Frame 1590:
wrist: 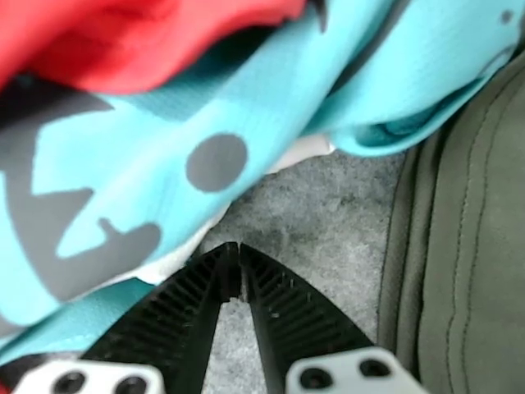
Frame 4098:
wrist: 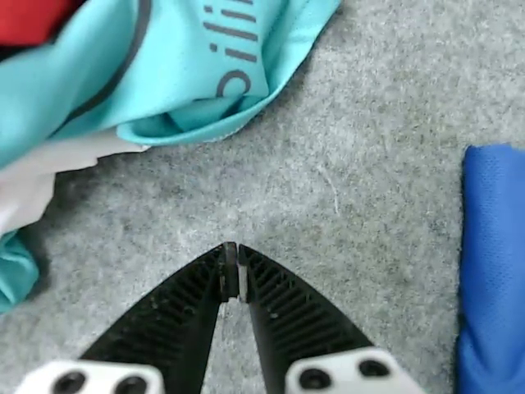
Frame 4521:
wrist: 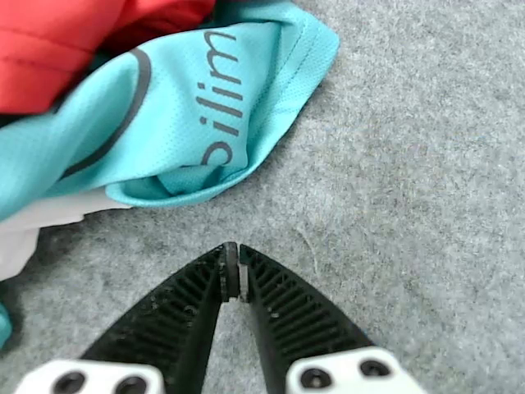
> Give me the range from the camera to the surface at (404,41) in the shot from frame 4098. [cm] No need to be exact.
The surface at (404,41) in the shot from frame 4098 has a depth from the camera of 17 cm.
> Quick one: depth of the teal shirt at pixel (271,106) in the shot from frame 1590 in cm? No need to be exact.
Along the camera's viewing axis, the teal shirt at pixel (271,106) in the shot from frame 1590 is 6 cm out.
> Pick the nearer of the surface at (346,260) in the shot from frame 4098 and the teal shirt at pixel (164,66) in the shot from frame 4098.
For the surface at (346,260) in the shot from frame 4098 versus the teal shirt at pixel (164,66) in the shot from frame 4098, closer to the camera is the teal shirt at pixel (164,66) in the shot from frame 4098.
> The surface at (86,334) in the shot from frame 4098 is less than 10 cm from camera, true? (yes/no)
No.
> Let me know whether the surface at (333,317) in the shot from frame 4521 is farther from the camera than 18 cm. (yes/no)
No.
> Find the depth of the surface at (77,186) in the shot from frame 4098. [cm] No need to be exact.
The photo places the surface at (77,186) in the shot from frame 4098 at a depth of 15 cm.
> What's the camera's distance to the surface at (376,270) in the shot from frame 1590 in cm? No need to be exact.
Looking through the camera, the surface at (376,270) in the shot from frame 1590 is about 13 cm away.
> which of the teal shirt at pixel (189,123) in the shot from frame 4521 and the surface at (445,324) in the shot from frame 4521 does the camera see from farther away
Of the teal shirt at pixel (189,123) in the shot from frame 4521 and the surface at (445,324) in the shot from frame 4521, the one with the larger depth is the surface at (445,324) in the shot from frame 4521.
